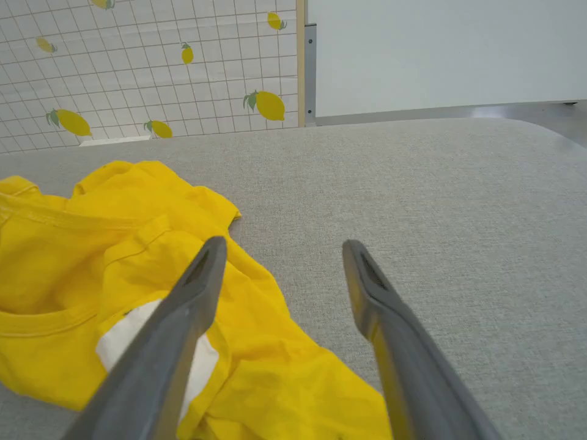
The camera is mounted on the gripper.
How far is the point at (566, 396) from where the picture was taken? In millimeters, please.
169
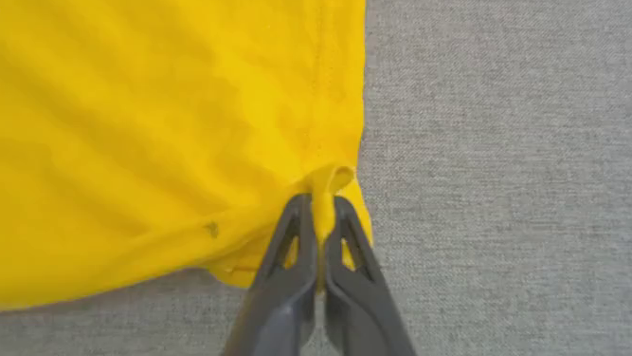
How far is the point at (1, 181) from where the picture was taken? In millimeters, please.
143
